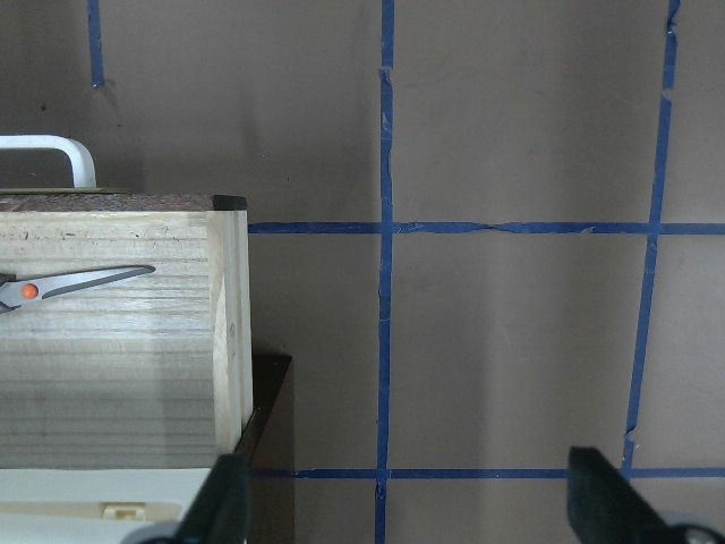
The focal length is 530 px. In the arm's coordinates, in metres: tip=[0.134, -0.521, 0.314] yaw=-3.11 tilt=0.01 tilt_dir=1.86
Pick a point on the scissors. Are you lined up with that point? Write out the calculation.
Scissors: pixel (16, 294)
Going straight down, the gripper lands at: (377, 291)
Offset right in the picture: about -0.246 m
Offset up in the picture: about 0.025 m
Picture right, in the arm's axes = (cos(yaw), sin(yaw)) = (cos(-3.11), sin(-3.11)) = (-1.000, -0.032)
Picture up, in the arm's axes = (-sin(yaw), cos(yaw)) = (0.032, -1.000)
Move = offset right * picture right + offset up * picture up = -0.246 * (-1.000, -0.032) + 0.025 * (0.032, -1.000) = (0.247, -0.017) m
Target = tip + move = (0.134, -0.521) + (0.247, -0.017) = (0.381, -0.538) m
Length of the move = sqrt(0.247^2 + (-0.017)^2) = 0.248 m
Lined up (within 0.02 m)? 0.248 >= 0.02, so no
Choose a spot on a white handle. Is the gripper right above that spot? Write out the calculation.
White handle: pixel (82, 161)
Going straight down, the gripper lands at: (377, 291)
Offset right in the picture: about -0.215 m
Offset up in the picture: about 0.115 m
Picture right, in the arm's axes = (cos(yaw), sin(yaw)) = (cos(-3.11), sin(-3.11)) = (-1.000, -0.032)
Picture up, in the arm's axes = (-sin(yaw), cos(yaw)) = (0.032, -1.000)
Move = offset right * picture right + offset up * picture up = -0.215 * (-1.000, -0.032) + 0.115 * (0.032, -1.000) = (0.219, -0.108) m
Target = tip + move = (0.134, -0.521) + (0.219, -0.108) = (0.353, -0.629) m
Length of the move = sqrt(0.219^2 + (-0.108)^2) = 0.244 m
Lined up (within 0.02 m)? 0.244 >= 0.02, so no
